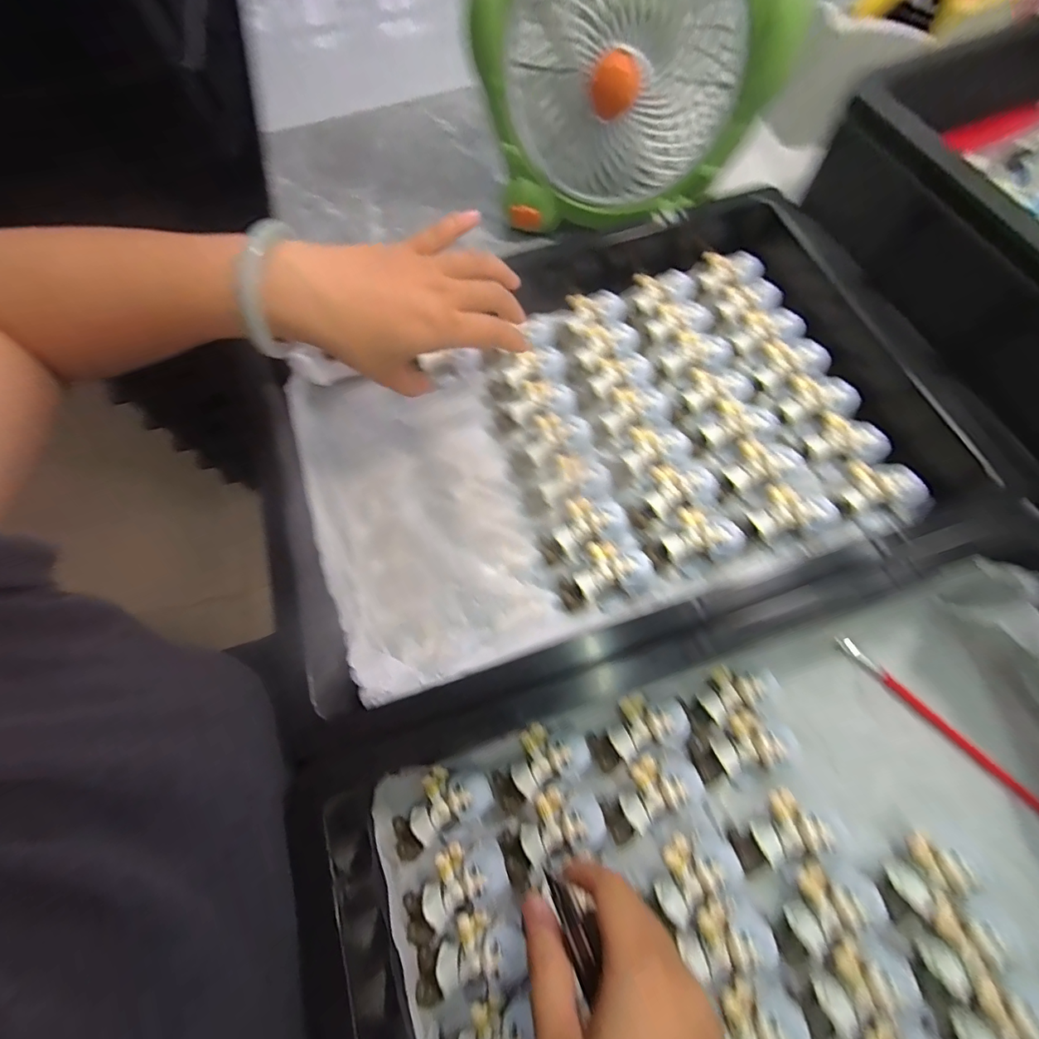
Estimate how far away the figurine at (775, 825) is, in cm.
27.4
